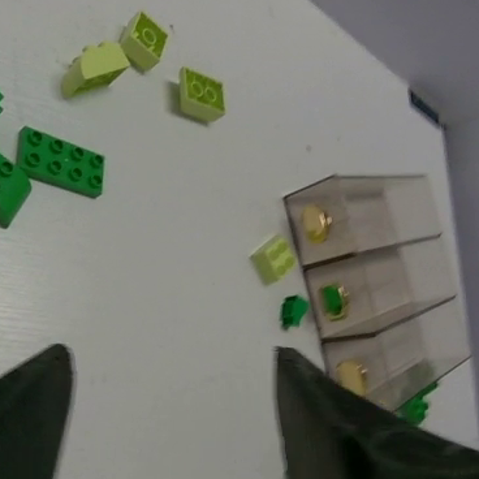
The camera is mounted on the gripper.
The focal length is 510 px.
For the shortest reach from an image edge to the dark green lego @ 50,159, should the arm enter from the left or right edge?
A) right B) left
B) left
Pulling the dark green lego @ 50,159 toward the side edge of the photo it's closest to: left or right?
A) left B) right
A) left
